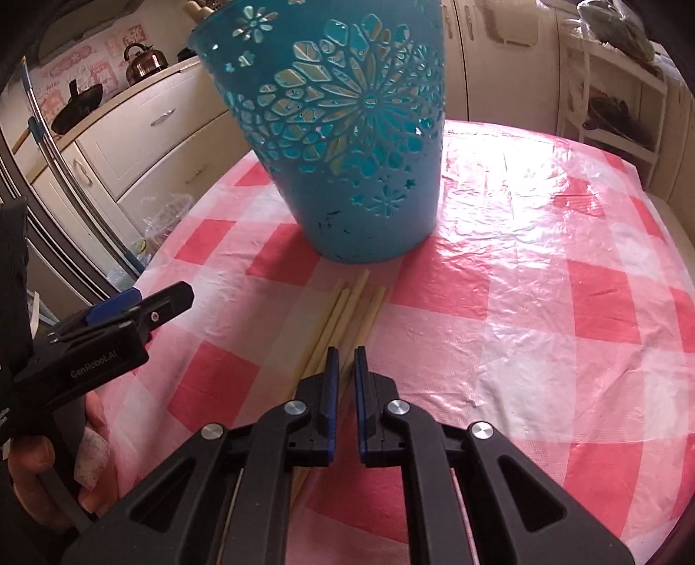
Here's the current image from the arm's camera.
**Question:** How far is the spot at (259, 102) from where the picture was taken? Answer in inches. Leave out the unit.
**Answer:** 3.3

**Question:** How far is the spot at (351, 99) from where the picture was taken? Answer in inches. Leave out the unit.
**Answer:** 3.2

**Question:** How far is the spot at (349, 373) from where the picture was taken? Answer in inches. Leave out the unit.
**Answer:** 5.0

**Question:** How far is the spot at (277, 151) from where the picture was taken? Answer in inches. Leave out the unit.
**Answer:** 4.3

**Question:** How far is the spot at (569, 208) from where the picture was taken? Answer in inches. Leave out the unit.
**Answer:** 6.0

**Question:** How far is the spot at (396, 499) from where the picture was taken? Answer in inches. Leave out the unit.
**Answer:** 3.4

